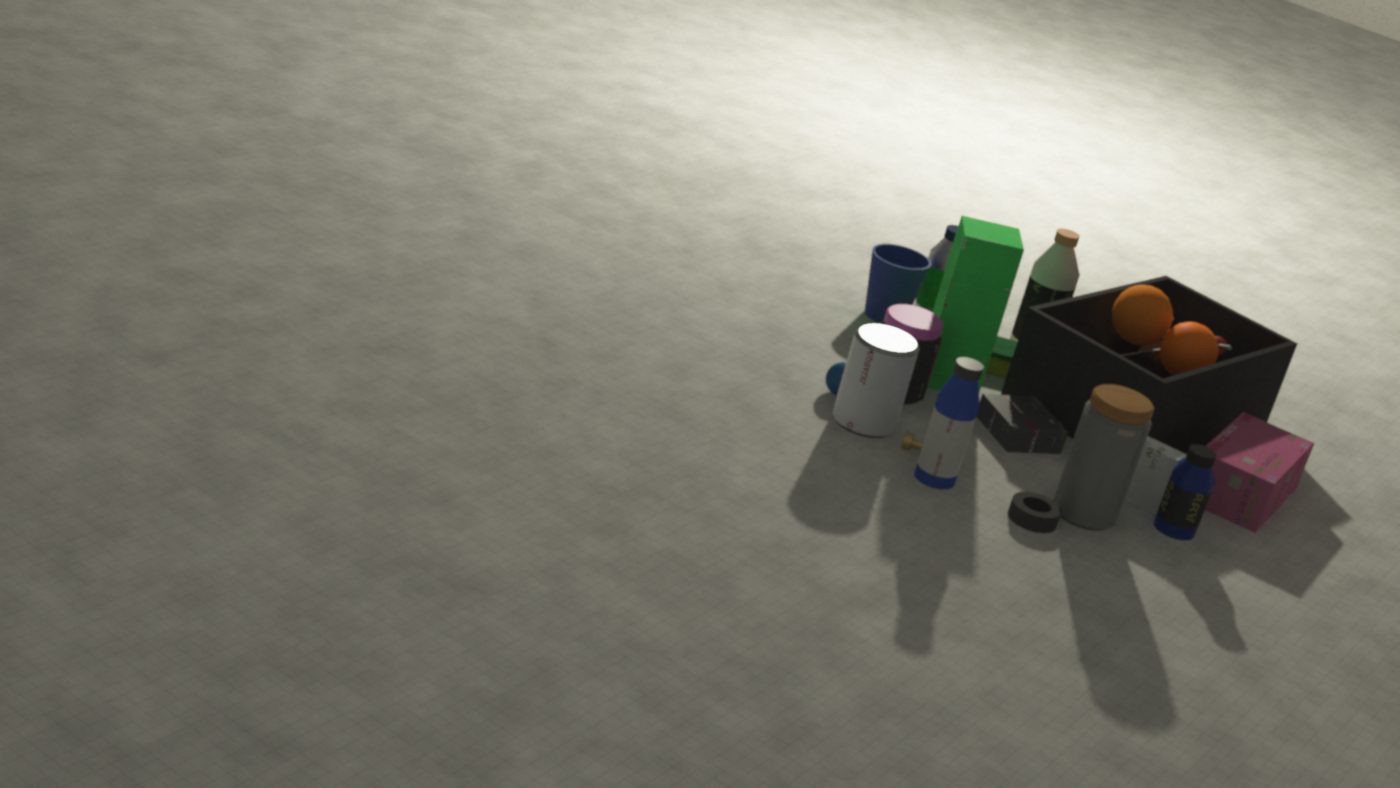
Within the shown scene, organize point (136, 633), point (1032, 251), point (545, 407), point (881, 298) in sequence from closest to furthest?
point (136, 633)
point (545, 407)
point (881, 298)
point (1032, 251)

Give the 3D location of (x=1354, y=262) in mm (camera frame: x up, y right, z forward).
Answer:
(209, 1039, 3230)

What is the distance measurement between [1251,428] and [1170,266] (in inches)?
26.86

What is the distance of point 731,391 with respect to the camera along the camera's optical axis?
7.579 feet

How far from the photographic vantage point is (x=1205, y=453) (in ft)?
7.215

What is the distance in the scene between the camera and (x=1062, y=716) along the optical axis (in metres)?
1.856

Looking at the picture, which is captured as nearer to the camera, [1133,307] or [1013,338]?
[1133,307]

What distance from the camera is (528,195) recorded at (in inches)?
106.58

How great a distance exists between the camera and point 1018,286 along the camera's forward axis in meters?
2.807

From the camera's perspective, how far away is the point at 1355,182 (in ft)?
11.945

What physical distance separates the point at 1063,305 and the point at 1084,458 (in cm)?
33.5

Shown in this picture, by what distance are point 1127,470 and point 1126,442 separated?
0.122 feet

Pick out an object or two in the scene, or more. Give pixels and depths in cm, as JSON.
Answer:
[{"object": "box", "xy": [975, 293], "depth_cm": 238.3}]

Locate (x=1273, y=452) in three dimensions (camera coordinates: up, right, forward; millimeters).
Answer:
(-67, 657, 2331)

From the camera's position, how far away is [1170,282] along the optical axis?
2607 millimetres

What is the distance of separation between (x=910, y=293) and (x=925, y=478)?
41.7 centimetres

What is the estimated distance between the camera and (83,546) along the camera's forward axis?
1754mm

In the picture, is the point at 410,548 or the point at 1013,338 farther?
the point at 1013,338
